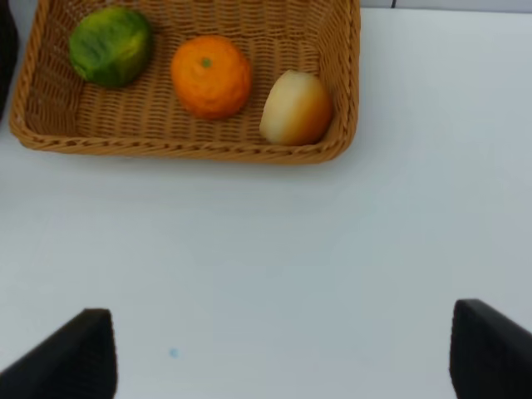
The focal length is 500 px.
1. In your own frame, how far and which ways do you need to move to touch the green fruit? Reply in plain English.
Estimate: 5.5 in left, 1.2 in up and 14.7 in forward.
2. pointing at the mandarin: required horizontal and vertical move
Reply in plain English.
About 2.0 in left and 0.3 in up.
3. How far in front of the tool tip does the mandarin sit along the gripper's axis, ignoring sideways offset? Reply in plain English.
Around 13.7 in forward.
